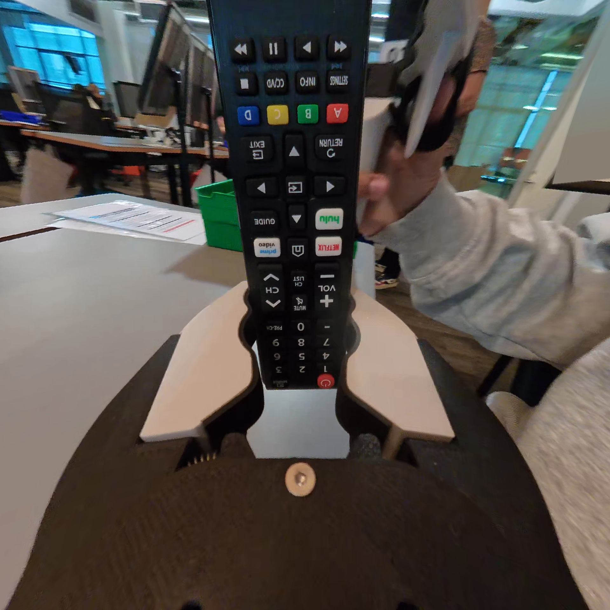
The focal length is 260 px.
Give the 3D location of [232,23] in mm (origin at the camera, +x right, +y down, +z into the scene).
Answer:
(-20, -77, 70)

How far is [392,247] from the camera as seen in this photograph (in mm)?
264

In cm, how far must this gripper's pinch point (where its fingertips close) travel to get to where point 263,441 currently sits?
12.4

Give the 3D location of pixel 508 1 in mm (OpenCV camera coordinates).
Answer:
(2111, -3149, 2654)

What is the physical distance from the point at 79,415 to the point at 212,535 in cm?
21.3

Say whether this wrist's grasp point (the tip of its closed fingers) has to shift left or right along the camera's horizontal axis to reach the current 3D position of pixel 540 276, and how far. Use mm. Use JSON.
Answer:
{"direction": "right", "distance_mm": 235}

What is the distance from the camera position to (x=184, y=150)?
1.048 m

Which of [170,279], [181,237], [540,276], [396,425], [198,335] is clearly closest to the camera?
[396,425]

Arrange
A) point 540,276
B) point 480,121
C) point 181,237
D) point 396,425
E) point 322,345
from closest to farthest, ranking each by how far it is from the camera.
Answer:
point 396,425 → point 322,345 → point 540,276 → point 181,237 → point 480,121

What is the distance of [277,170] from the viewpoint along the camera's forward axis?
0.087 m

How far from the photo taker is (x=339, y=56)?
72 millimetres

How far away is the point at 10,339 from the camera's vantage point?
9.39 inches

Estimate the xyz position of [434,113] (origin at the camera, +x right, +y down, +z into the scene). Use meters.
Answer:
(0.078, -0.115, 0.154)

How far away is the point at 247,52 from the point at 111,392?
0.241 m

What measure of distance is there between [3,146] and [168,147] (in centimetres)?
287.8

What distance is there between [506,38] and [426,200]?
606.7 centimetres

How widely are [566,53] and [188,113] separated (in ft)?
18.360

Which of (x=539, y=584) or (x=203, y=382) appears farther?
(x=203, y=382)

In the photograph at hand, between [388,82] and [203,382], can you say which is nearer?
[203,382]

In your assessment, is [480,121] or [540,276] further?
[480,121]

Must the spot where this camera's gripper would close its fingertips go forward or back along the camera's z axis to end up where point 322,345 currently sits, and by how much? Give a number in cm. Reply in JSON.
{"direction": "back", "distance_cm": 2.3}

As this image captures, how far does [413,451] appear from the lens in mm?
58

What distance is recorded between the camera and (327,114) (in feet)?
0.258

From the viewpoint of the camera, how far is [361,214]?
219 millimetres

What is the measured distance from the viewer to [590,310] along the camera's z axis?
0.248 meters

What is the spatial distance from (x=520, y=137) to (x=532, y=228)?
6071 millimetres

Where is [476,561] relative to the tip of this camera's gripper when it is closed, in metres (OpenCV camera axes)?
(0.028, 0.050, -0.104)
